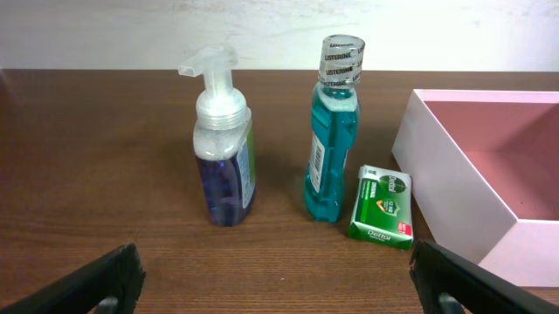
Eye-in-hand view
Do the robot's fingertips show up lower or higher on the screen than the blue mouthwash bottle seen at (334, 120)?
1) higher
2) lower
2
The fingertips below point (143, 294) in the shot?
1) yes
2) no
2
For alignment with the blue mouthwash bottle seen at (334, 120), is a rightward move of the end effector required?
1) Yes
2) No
1
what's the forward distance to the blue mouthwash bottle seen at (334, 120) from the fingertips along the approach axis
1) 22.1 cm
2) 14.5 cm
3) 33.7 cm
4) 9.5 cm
2
